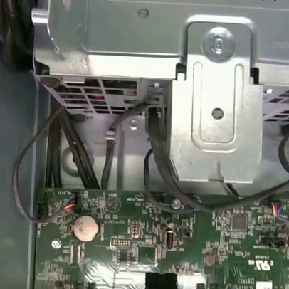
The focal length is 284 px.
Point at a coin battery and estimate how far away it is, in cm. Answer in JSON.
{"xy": [86, 226], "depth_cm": 21.9}
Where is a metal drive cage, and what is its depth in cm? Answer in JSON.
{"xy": [217, 107], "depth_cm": 14.7}
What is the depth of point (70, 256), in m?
0.224
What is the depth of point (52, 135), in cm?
23.9
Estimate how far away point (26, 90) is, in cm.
19.8
